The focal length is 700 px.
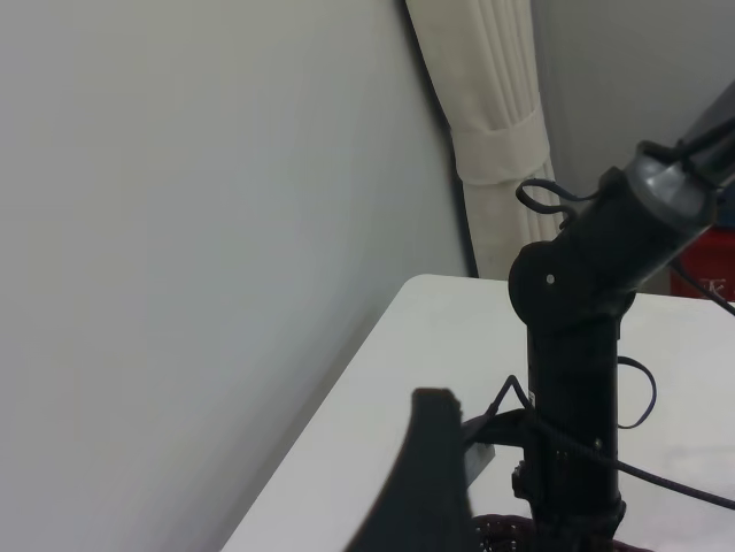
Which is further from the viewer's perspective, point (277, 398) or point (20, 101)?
point (277, 398)

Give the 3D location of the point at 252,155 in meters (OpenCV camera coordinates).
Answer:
(-0.128, -0.135, 0.732)

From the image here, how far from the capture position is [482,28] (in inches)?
35.32

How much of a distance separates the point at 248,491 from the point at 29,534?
0.873 ft

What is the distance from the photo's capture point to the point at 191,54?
25.48 inches

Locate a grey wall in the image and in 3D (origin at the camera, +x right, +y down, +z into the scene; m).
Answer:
(196, 254), at (-0.174, -0.030, 0.687)

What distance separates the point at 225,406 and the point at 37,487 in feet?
0.695

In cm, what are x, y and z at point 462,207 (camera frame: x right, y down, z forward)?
(14.4, -13.0, 116.5)

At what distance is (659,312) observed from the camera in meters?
0.757

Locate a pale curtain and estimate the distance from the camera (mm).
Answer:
(500, 138), 992 mm

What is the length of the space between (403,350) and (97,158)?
0.396 m

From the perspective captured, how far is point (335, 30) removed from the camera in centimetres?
81.7

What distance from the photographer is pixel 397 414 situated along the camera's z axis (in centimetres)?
74.9

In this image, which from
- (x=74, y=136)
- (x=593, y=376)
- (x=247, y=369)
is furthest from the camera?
(x=247, y=369)

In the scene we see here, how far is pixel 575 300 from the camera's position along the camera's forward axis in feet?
1.232

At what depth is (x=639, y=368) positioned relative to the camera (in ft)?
2.312

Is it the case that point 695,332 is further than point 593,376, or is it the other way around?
point 695,332

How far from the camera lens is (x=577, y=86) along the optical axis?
1.075m

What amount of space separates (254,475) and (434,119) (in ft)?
1.861
